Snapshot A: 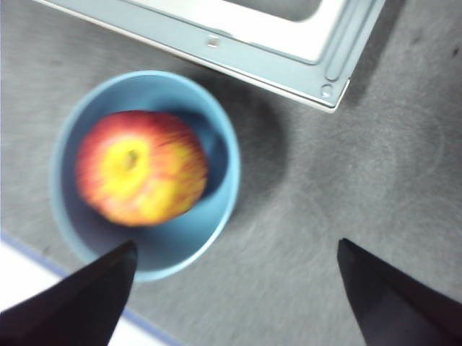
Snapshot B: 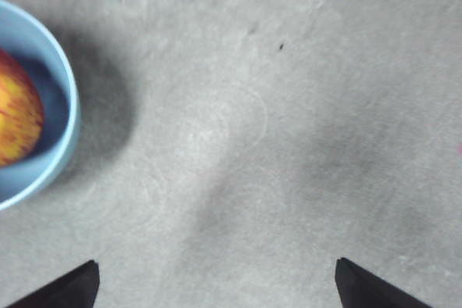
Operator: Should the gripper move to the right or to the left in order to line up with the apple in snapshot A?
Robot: left
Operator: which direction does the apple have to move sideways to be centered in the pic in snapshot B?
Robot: right
